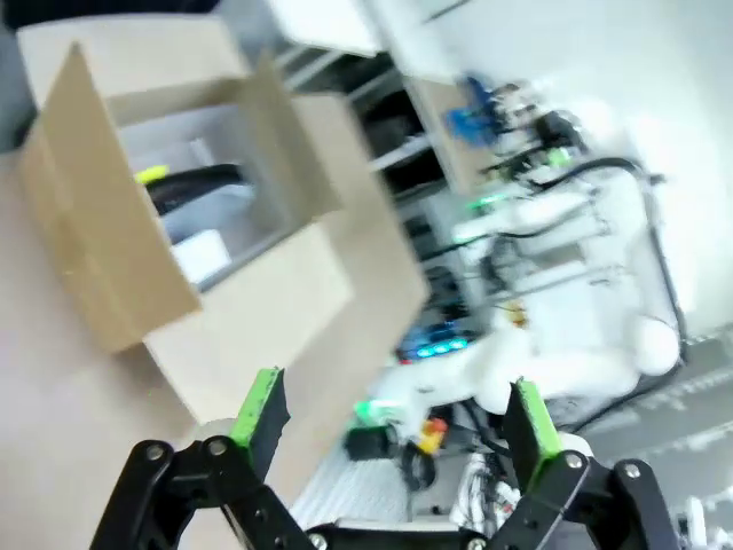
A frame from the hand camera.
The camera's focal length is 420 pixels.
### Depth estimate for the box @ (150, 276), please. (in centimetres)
Looks like 28.9 cm.

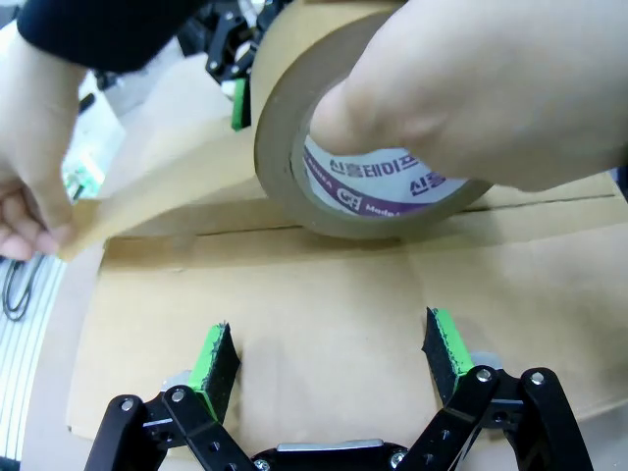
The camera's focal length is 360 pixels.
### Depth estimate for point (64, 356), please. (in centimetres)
Looks like 28.2 cm.

